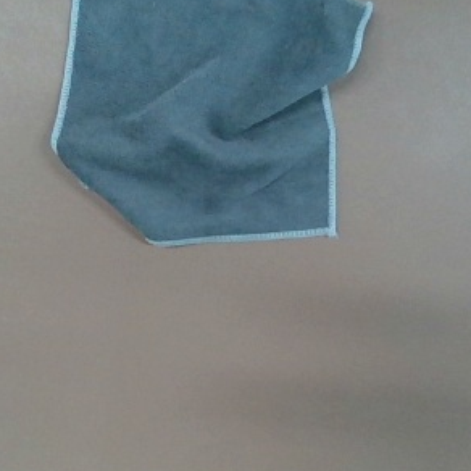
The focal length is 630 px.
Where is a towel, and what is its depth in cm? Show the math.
Pixel: (194, 118)
Opposite edges: (62, 90), (335, 129)
Size in pixels = sqrt((335 - 62)**2 + (129 - 90)**2) = 276 px
True size ~ 22.9 cm
Distance from the camera = focal length * true size / size in pixels = 630 * 22.9 / 276 = 52.3 cm
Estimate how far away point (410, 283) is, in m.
0.552
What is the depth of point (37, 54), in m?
0.509
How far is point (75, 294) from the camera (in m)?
0.555
